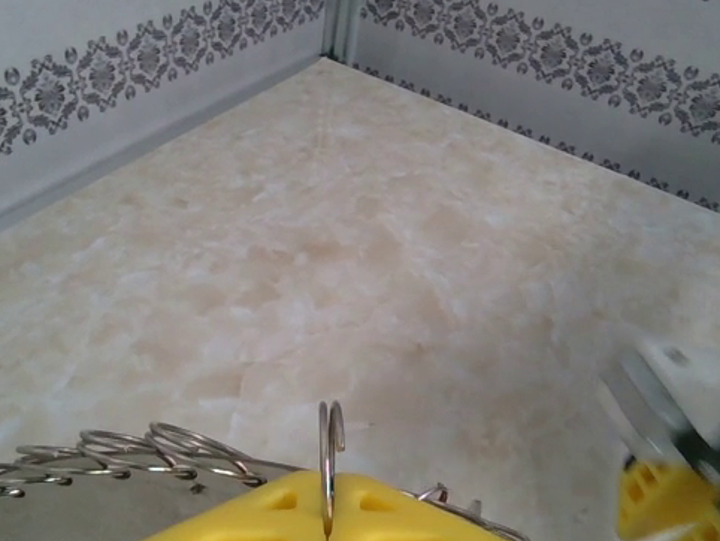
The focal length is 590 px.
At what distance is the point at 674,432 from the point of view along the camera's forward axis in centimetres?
22.0

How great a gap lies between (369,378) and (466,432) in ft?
0.25

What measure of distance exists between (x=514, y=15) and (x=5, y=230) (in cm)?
62.0

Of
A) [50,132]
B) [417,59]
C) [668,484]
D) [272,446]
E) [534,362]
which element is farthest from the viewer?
[417,59]

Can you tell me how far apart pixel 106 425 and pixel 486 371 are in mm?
270

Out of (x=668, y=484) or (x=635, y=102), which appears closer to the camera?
(x=668, y=484)

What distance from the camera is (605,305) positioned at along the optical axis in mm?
519

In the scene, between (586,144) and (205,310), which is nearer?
(205,310)

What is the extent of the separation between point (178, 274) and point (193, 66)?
0.30m

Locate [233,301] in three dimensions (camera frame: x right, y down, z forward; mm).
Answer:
(-100, 24, 457)

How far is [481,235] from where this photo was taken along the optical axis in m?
0.57

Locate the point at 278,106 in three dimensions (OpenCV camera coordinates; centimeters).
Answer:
(-9.7, -19.3, 69.8)

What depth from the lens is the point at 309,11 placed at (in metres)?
0.80

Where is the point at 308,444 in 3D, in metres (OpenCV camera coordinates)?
(-0.033, 0.113, 0.375)

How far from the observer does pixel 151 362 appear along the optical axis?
1.325ft

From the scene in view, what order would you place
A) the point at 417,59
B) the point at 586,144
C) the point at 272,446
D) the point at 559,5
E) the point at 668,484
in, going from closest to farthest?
the point at 668,484 → the point at 272,446 → the point at 559,5 → the point at 586,144 → the point at 417,59

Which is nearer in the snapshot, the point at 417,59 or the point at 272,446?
the point at 272,446

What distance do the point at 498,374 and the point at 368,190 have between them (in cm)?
23.9

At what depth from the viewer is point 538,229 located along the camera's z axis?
588 millimetres

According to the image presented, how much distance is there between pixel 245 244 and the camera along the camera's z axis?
1.674 feet

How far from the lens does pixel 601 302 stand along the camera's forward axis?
52.2 centimetres

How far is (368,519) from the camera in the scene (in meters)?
0.07

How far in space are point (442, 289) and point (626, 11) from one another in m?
0.41
